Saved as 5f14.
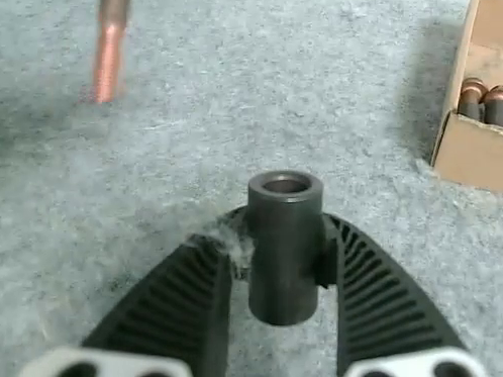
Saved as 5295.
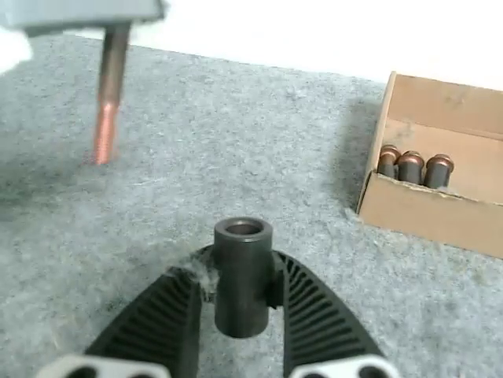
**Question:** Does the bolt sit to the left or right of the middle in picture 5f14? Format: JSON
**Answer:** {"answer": "left"}

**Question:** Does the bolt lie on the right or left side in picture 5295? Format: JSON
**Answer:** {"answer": "left"}

